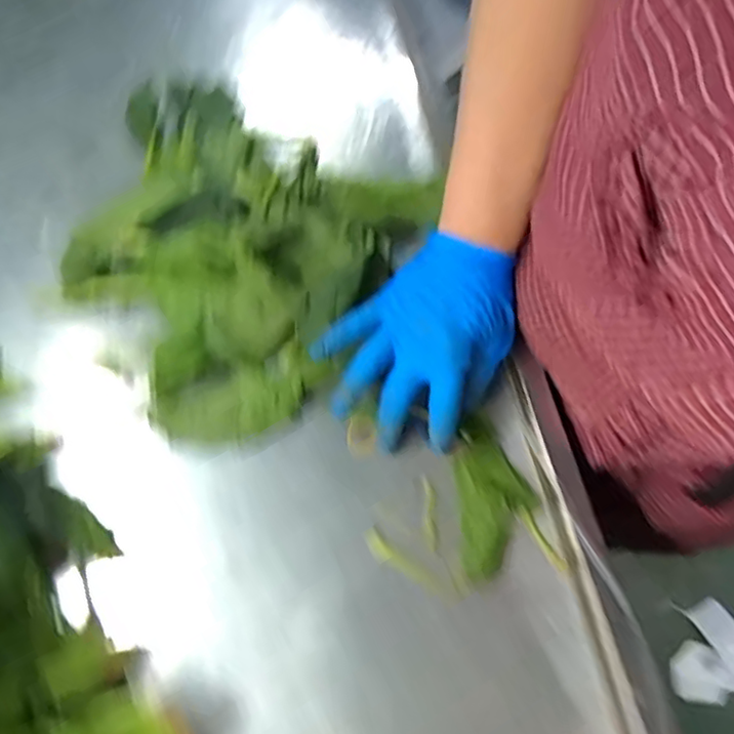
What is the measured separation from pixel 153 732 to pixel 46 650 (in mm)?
87

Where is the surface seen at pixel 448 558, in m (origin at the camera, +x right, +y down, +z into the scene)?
(0.058, 0.136, 0.463)

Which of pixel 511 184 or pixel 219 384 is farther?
pixel 219 384

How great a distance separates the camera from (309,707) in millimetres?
437

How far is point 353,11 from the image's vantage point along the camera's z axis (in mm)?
808

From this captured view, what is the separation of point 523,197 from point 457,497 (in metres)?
0.218

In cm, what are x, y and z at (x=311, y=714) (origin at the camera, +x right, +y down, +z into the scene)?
(-3.7, 23.1, 43.6)

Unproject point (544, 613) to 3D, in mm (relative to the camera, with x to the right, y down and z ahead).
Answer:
(128, 177, 470)

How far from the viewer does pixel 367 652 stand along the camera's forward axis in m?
0.457

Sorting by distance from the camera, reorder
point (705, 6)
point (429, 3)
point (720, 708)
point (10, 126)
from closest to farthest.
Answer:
point (705, 6) → point (10, 126) → point (429, 3) → point (720, 708)

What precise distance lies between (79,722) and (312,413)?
0.261m

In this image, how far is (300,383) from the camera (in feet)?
1.662

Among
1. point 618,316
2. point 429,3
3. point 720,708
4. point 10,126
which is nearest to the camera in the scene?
point 618,316

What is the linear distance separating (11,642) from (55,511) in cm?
10.1

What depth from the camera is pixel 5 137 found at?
65.2cm

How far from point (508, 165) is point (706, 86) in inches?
9.19

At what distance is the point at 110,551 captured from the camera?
47.8 centimetres

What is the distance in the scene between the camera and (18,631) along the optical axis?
0.401m

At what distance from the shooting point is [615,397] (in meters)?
0.430

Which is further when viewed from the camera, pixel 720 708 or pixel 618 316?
pixel 720 708

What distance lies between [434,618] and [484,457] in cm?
12.1

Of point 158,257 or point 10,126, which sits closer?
point 158,257

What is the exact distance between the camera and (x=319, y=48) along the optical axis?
0.839 metres
